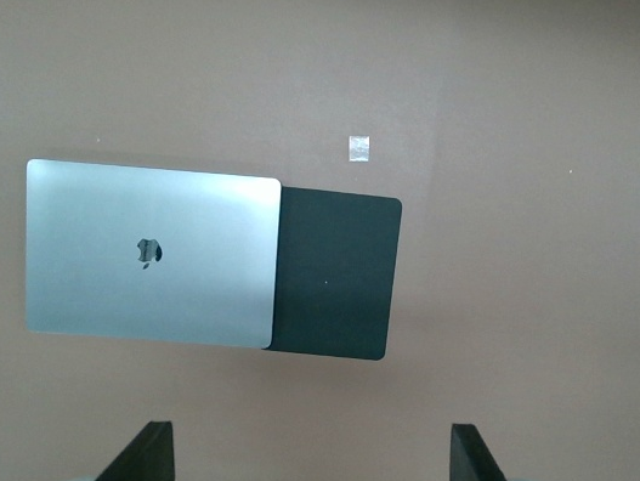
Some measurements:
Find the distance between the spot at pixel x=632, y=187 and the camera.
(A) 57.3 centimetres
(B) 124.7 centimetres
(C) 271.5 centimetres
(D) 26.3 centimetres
(A) 57.3 centimetres
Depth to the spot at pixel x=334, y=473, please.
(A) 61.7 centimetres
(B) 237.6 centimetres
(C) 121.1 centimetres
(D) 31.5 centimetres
(A) 61.7 centimetres
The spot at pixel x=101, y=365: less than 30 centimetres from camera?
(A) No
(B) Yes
(A) No
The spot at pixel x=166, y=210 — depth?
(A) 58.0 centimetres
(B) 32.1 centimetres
(A) 58.0 centimetres
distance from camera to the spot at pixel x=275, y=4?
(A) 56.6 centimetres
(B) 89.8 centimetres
(A) 56.6 centimetres
